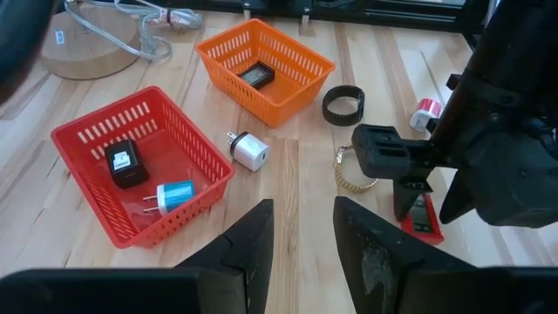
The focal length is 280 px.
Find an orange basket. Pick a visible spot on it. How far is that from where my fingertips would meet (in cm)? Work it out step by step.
Where the fingertips would meet: at (307, 209), depth ≈ 11.0 cm
Orange basket: at (300, 57), depth ≈ 38.7 cm
Forward = object depth - fingertip depth = 38.7 - 11.0 = 27.7 cm
Right of the fingertips ≈ 1.7 cm
Down from the fingertips ≈ -16.0 cm
Straight-line distance = sqrt(forward^2 + right^2 + down^2) = sqrt(27.7^2 + 1.7^2 + (-16.0)^2) = 32.0 cm
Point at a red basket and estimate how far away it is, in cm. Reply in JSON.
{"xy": [78, 139], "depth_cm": 28.7}
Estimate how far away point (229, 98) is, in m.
0.392
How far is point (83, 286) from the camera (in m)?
0.035
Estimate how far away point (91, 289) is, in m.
0.035
